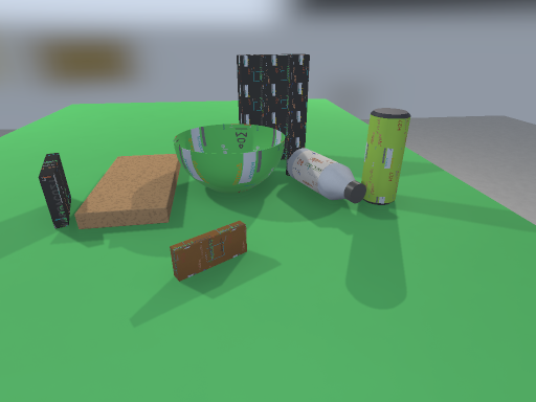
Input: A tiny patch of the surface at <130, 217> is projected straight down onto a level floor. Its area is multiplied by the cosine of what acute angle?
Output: 90°
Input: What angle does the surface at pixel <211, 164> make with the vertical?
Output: 9°
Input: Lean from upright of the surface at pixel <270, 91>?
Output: 0°
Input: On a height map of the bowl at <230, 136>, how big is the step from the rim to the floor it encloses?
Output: 73 mm
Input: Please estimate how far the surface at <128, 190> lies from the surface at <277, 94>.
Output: 317 mm
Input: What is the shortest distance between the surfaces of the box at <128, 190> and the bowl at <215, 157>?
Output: 22 mm
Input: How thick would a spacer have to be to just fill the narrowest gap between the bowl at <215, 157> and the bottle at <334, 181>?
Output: 16 mm
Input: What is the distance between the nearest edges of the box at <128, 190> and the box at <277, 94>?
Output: 119 mm
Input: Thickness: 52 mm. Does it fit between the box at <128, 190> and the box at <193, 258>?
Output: yes
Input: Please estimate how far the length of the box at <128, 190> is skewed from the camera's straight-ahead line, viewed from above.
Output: 9°
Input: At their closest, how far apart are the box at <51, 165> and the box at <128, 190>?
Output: 16 mm
